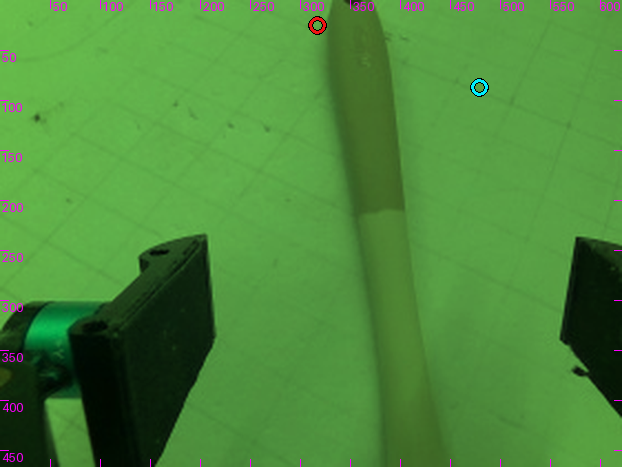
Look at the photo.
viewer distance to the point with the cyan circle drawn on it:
20 cm
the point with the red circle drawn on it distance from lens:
22 cm
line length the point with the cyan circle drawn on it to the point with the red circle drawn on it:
8 cm
